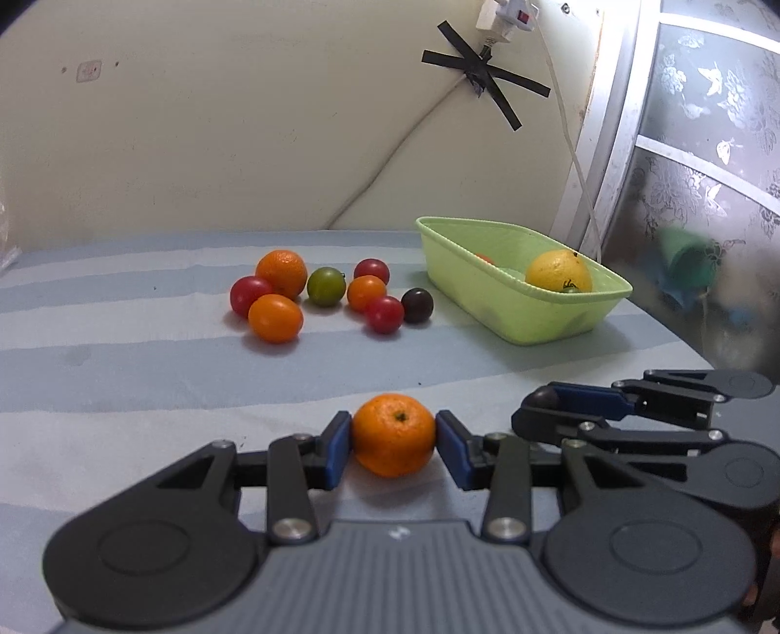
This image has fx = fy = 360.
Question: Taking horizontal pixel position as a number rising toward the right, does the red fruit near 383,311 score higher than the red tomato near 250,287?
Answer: yes

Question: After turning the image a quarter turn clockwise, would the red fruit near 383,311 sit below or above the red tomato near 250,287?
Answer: below

